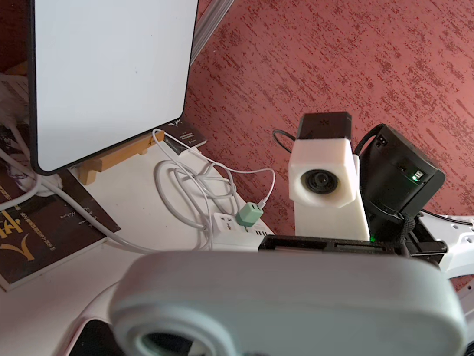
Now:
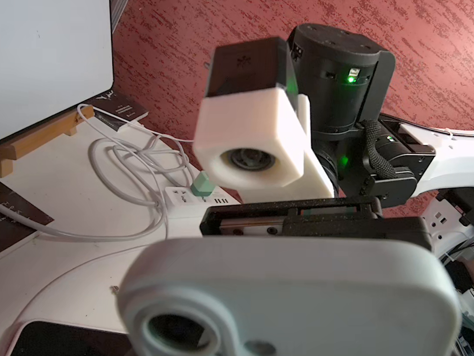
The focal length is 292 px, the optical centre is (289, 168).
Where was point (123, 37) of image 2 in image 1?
[196, 74]
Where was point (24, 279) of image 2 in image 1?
[91, 278]
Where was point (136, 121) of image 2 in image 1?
[196, 147]
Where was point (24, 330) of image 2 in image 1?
[86, 325]
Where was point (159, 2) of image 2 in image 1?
[231, 47]
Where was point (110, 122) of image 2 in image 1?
[175, 146]
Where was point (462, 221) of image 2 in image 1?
out of view
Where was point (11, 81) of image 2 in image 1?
[110, 107]
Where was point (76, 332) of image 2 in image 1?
hidden
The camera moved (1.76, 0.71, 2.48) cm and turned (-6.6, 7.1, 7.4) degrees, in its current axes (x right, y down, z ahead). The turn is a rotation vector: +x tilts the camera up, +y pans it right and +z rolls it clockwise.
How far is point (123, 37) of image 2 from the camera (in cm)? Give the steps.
Same point in image 1: (196, 74)
Lens distortion: small, but non-square pixels can throw off triangulation
Depth ≈ 73.1 cm
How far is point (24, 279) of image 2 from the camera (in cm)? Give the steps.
Same point in image 1: (91, 278)
Lens distortion: small, but non-square pixels can throw off triangulation
Depth ≈ 32.3 cm
